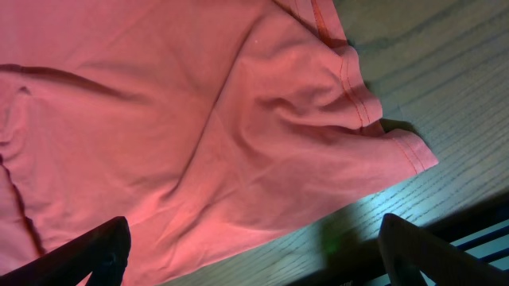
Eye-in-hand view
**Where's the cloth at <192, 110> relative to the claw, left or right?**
The answer is left.

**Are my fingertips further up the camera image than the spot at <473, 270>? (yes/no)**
Yes.

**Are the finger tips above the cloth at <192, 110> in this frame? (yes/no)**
No.

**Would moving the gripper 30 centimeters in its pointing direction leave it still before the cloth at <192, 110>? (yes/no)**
No

